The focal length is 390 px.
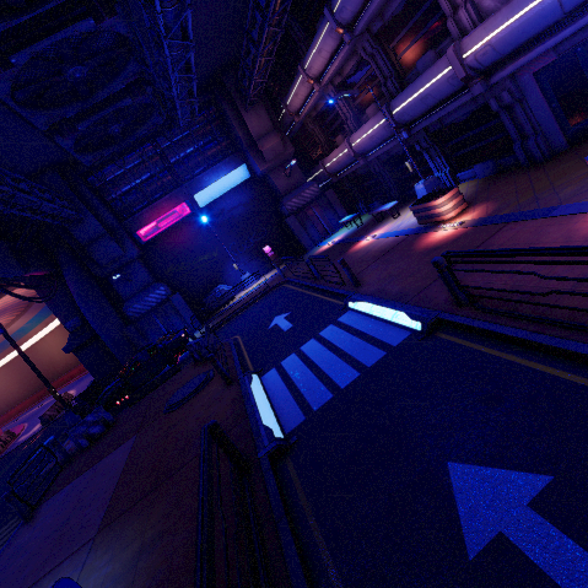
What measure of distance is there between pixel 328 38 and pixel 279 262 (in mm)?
16311

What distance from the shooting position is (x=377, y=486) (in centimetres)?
523

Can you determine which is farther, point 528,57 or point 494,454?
point 528,57

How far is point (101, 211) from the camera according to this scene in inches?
971

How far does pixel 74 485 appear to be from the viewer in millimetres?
12787

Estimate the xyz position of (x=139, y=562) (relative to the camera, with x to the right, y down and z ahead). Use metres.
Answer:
(-2.49, 4.33, 6.80)

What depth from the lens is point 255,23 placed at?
16.4 meters

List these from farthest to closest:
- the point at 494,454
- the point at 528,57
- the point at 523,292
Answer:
the point at 528,57 → the point at 523,292 → the point at 494,454

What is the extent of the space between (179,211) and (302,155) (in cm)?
1050

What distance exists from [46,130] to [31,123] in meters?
2.41

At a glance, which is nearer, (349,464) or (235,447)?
(349,464)

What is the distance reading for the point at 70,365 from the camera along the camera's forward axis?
60.6 m

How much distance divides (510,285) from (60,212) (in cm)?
2081

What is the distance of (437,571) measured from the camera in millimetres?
3855

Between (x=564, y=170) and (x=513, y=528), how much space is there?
34.1 feet

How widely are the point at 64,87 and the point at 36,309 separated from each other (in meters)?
46.4

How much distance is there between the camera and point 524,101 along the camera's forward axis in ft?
38.6

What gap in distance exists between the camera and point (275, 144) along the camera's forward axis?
2653 centimetres

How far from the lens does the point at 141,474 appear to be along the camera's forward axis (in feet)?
33.2

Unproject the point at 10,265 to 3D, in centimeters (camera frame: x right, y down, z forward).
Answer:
(-1439, -152, 2055)

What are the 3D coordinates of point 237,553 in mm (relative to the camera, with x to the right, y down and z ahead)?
(-611, 2834, 4571)

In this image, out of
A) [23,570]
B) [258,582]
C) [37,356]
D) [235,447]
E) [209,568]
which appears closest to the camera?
[209,568]

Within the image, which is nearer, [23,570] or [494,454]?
[494,454]
